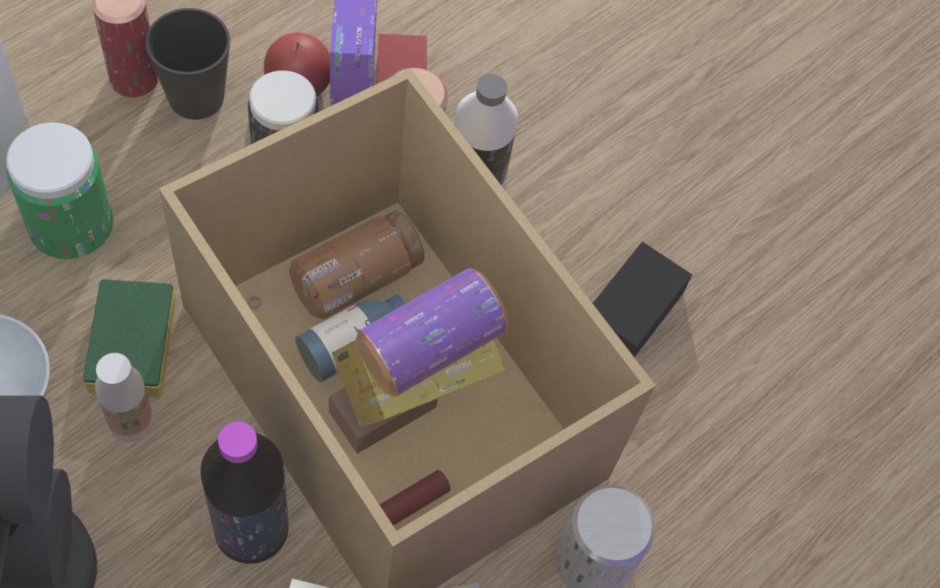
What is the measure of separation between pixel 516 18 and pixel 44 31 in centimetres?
53.4

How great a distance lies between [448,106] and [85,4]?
42.8 cm

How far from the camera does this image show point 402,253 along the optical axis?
137.4 cm

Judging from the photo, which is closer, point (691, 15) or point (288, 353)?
point (288, 353)

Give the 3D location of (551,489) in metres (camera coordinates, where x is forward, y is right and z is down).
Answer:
(1.232, 0.073, 0.174)

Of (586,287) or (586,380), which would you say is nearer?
(586,380)

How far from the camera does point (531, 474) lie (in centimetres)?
114.2

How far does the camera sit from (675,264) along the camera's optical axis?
1414 mm

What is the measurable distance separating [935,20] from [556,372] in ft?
2.36

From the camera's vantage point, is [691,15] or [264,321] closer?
[264,321]

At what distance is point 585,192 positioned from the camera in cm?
149.8

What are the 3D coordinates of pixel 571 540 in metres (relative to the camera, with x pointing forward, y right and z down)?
(1.214, 0.090, 0.217)

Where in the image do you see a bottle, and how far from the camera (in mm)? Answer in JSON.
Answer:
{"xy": [489, 124], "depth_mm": 1371}

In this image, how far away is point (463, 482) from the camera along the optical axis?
4.348 ft

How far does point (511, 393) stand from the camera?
54.10 inches

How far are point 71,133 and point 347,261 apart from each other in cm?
29.1

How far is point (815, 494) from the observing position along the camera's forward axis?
1355 millimetres

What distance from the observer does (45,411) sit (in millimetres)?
1075
